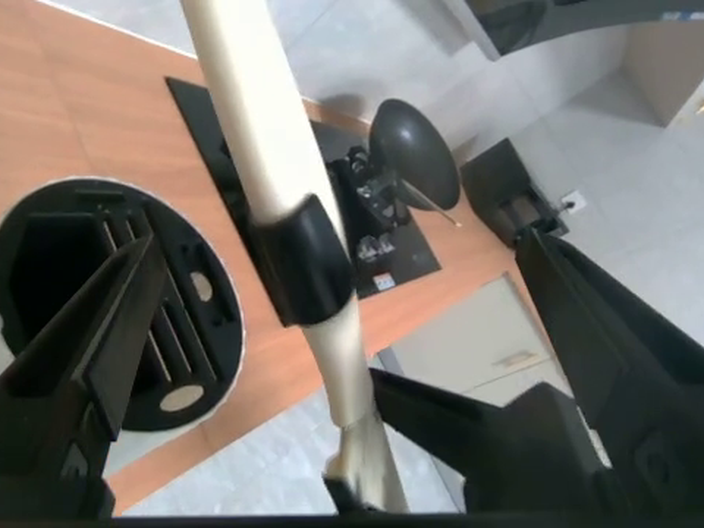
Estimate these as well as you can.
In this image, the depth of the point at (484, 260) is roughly 1.5 metres.
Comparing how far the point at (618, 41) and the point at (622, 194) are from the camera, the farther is the point at (622, 194).
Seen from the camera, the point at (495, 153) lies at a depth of 1.7 metres.
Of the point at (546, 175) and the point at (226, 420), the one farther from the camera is the point at (546, 175).
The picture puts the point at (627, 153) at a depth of 1.7 metres.
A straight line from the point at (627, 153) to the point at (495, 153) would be 0.4 metres long.
